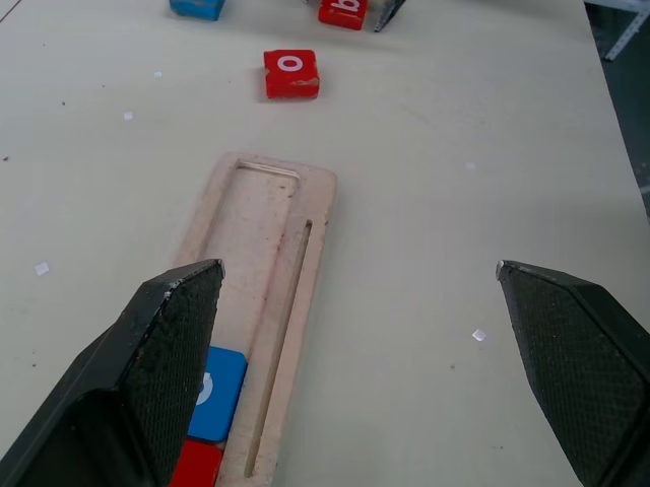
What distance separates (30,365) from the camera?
0.497ft

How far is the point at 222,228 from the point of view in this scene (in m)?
0.186

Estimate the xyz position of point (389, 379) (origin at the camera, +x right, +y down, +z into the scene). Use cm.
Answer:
(2.6, 5.4, 15.9)

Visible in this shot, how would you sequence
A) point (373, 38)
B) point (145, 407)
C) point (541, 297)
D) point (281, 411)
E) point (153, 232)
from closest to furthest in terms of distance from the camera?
point (145, 407), point (541, 297), point (281, 411), point (153, 232), point (373, 38)

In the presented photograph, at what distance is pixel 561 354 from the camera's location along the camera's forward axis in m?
0.076

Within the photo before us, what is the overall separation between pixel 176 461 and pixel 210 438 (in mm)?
73

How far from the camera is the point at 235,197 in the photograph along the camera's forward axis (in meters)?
0.195

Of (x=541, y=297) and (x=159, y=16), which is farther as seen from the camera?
(x=159, y=16)

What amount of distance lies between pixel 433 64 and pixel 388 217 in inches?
5.14

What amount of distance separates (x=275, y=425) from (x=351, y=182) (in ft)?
0.395

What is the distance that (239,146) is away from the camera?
0.213 meters

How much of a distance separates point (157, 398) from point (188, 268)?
32mm

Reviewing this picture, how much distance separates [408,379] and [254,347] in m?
0.063

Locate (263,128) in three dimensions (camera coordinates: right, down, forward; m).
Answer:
(-0.034, -0.065, 0.221)

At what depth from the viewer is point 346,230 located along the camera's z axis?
0.192 m

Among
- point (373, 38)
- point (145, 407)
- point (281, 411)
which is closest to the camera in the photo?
point (145, 407)

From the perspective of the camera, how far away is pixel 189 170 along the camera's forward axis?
0.659 feet

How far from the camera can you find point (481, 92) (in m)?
0.252

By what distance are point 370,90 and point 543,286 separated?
0.634ft

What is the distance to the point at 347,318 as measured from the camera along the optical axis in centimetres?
17.1

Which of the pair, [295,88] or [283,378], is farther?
[295,88]

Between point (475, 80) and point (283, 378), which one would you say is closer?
point (283, 378)

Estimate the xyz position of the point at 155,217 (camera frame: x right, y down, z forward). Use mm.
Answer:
(-78, -13, 186)
